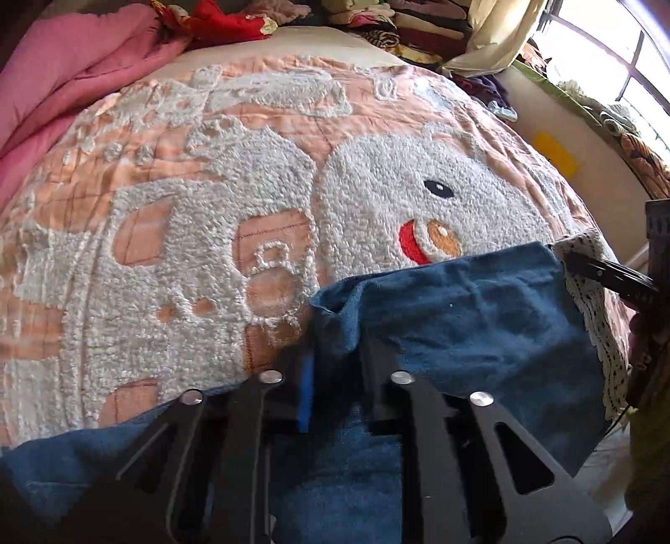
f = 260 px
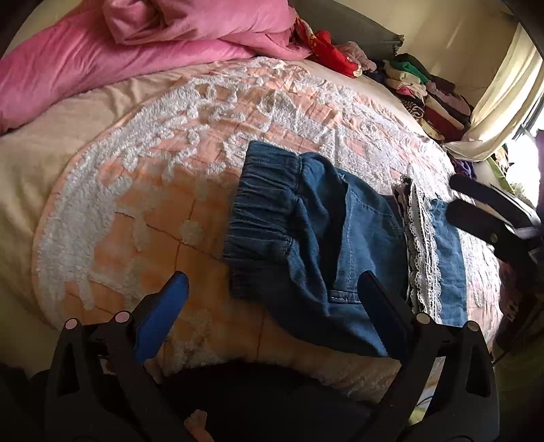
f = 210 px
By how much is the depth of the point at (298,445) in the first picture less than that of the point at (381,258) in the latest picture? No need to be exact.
0.09 m

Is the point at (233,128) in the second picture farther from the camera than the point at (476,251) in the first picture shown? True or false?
true

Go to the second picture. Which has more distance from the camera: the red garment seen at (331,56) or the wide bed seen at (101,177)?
the red garment

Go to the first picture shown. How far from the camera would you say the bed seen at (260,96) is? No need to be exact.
approx. 0.24 m

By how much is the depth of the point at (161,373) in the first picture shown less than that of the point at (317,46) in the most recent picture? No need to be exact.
0.67 m

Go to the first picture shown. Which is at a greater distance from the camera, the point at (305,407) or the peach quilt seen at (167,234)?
the peach quilt seen at (167,234)

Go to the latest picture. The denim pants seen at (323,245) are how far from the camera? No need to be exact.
approx. 0.14 m

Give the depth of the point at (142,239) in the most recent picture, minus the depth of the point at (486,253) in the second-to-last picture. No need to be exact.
-0.02 m

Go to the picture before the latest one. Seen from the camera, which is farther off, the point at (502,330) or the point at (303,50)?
the point at (303,50)

